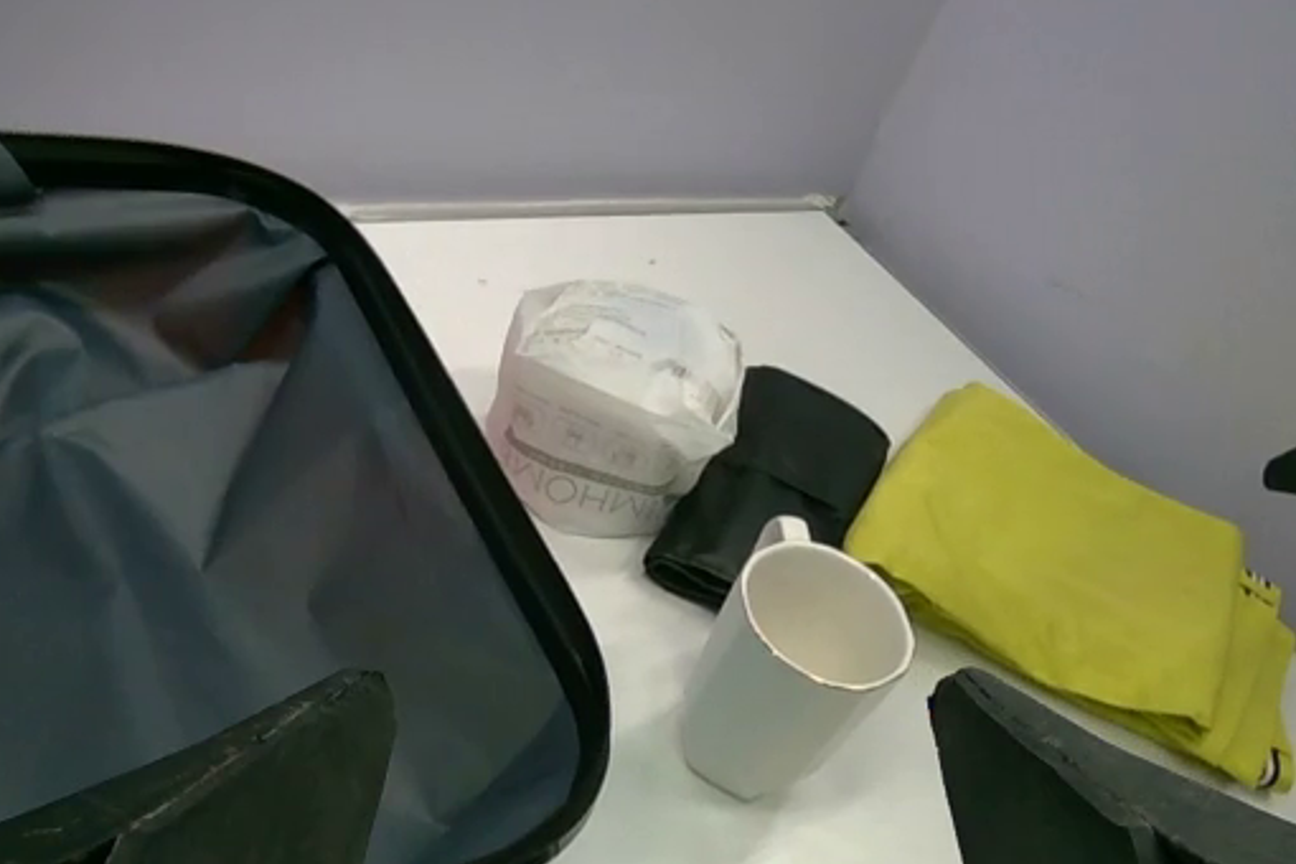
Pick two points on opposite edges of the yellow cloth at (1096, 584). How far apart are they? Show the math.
Actual span ≈ 30.6 cm
Edges: (890, 467), (1281, 689)
Span in the image = √((1281 − 890)² + (689 − 467)²) = 450 px
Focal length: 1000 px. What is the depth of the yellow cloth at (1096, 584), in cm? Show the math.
Distance from the camera = focal length × actual span / span in the image = 1000 × 30.6 / 450 = 68.0 cm
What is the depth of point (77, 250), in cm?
48.8
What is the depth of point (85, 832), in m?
0.08
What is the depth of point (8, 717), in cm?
38.2
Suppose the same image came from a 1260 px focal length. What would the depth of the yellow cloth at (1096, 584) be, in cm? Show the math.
Distance from the camera = focal length × actual span / span in the image = 1260 × 30.6 / 450 = 85.7 cm
